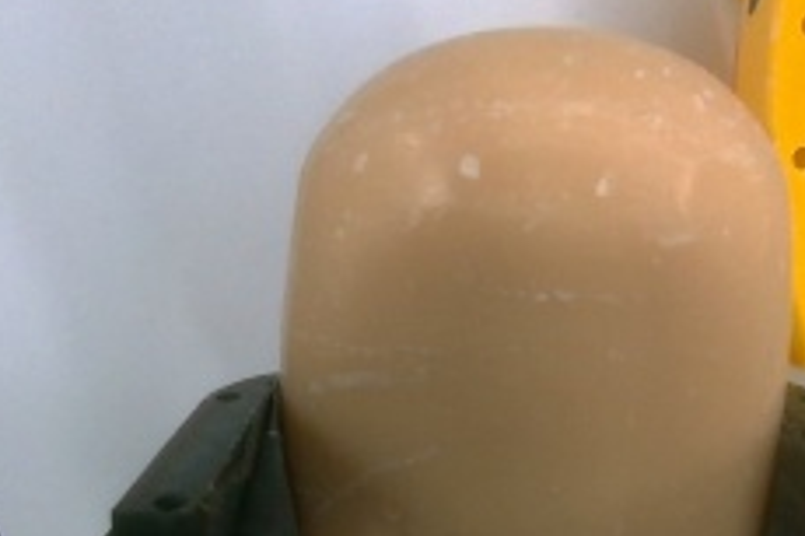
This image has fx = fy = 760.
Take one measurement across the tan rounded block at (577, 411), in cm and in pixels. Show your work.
True size ≈ 5.2 cm
Edges: (288, 411), (778, 411)
Apparent size = 778 - 288 = 490 px
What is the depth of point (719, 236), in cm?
6.9
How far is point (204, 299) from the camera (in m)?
0.176
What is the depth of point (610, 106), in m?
0.066
